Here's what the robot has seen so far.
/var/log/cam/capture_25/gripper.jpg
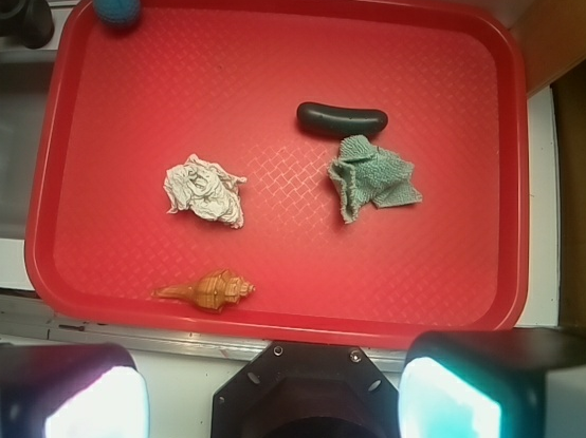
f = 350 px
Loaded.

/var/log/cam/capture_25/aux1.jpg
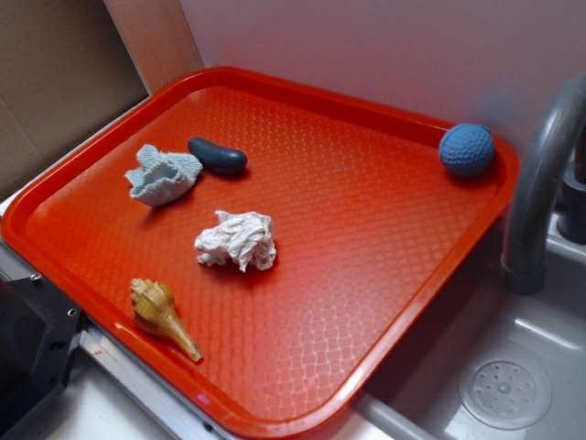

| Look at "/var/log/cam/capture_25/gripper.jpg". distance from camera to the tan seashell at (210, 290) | 26.3 cm |
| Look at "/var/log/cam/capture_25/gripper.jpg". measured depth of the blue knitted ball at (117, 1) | 28.5 cm |
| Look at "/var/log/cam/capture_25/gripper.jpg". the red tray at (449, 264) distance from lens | 29.7 cm |
